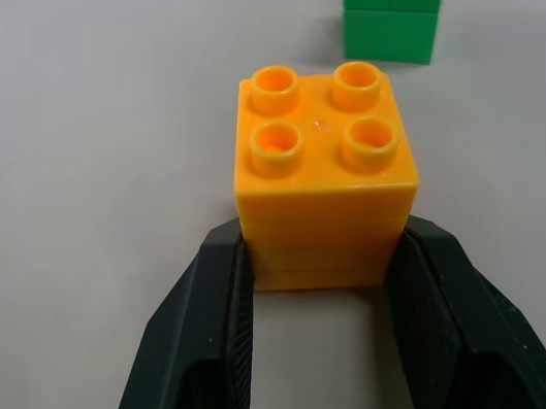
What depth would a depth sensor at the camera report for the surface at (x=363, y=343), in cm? approximately 8.5 cm
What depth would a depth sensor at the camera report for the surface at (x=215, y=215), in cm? approximately 11.1 cm
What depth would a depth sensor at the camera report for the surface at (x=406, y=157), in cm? approximately 7.6 cm
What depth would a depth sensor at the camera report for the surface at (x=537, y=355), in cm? approximately 5.9 cm
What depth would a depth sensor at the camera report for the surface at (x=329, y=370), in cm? approximately 8.4 cm
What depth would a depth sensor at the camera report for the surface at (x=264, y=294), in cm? approximately 9.3 cm
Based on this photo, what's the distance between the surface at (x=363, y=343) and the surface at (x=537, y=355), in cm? approximately 3.4 cm
